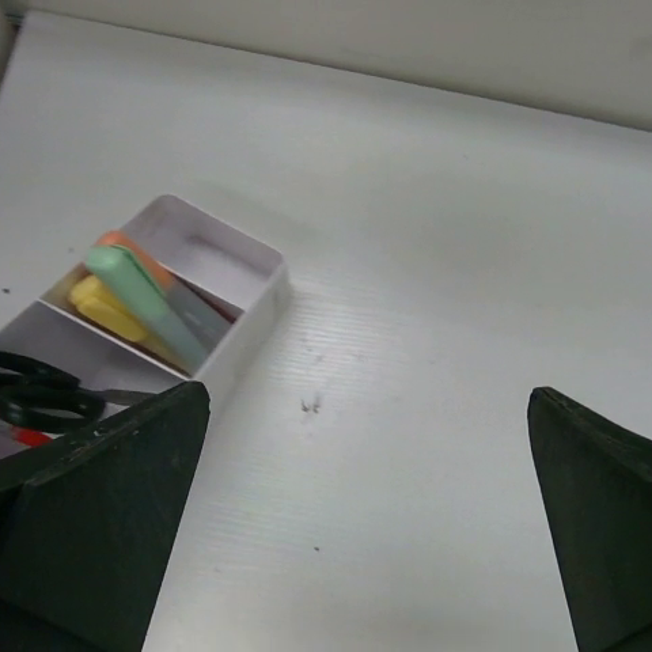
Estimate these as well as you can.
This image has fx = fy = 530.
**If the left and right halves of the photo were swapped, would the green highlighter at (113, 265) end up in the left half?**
No

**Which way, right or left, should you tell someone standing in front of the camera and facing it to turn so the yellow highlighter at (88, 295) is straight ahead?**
Right

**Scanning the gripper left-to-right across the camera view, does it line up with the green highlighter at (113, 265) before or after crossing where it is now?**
Before

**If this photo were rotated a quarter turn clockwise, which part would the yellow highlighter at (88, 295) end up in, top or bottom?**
Top

